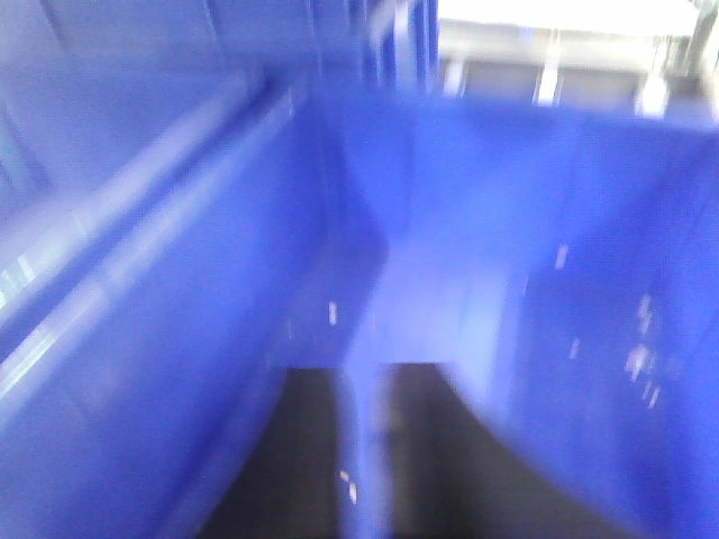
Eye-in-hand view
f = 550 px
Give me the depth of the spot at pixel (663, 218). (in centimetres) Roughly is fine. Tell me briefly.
The camera sees the spot at pixel (663, 218) at a depth of 44cm.

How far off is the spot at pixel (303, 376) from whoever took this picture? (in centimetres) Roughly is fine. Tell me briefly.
Along the camera's viewing axis, the spot at pixel (303, 376) is 11cm out.

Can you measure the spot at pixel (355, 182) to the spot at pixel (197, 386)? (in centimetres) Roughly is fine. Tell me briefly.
The spot at pixel (355, 182) and the spot at pixel (197, 386) sit about 24cm from each other.

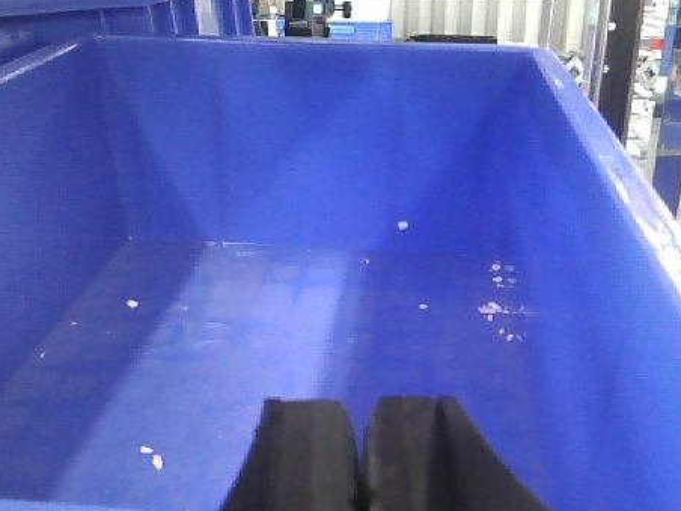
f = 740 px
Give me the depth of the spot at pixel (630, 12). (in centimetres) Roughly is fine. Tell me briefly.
The camera sees the spot at pixel (630, 12) at a depth of 65cm.

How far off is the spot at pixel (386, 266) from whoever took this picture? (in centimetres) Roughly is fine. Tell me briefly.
Along the camera's viewing axis, the spot at pixel (386, 266) is 57cm out.

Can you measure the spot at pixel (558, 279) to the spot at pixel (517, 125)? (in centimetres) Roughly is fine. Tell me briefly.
The spot at pixel (558, 279) and the spot at pixel (517, 125) sit about 16cm from each other.

